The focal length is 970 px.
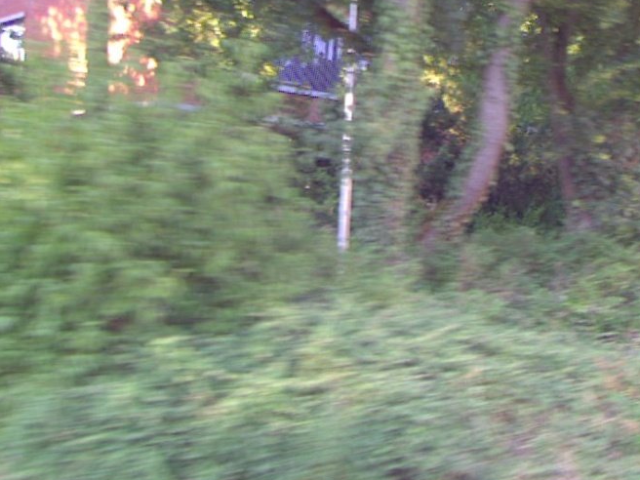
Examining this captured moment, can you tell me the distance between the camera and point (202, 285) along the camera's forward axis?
220 inches

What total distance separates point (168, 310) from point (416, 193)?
467 cm

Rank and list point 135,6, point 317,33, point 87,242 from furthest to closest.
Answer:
point 317,33
point 135,6
point 87,242

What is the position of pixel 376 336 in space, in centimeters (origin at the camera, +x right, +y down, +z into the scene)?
(30, 50, 524)

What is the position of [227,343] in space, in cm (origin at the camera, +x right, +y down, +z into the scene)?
(-48, 52, 501)

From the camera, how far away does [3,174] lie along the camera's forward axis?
16.2ft

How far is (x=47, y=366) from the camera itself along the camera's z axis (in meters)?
5.41

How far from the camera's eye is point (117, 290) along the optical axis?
16.6ft

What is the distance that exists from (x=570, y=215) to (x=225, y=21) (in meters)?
5.95

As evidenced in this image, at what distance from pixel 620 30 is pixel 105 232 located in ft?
22.0

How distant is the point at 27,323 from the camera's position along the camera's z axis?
5269mm

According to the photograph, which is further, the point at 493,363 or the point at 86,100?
the point at 86,100

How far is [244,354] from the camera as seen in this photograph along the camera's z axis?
5003 mm

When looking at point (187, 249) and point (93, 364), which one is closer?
point (93, 364)

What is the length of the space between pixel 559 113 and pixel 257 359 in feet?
19.2

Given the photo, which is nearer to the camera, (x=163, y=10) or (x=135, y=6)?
(x=163, y=10)

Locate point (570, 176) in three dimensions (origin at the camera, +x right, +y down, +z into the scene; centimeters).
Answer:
(271, -67, 1071)

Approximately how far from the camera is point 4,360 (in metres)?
5.18

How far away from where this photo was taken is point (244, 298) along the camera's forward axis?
216 inches

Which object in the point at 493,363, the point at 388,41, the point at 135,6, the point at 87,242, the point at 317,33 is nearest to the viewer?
the point at 87,242

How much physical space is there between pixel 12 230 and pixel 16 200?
1.47 ft

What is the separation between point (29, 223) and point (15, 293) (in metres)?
0.44

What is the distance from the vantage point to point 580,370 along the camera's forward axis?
5.74 m
